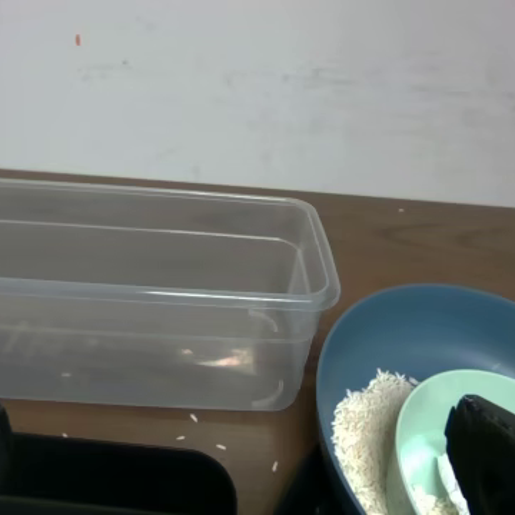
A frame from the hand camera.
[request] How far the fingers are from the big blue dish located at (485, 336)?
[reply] 27.3 centimeters.
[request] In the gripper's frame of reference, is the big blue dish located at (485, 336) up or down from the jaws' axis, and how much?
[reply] Down: 10.9 centimeters.
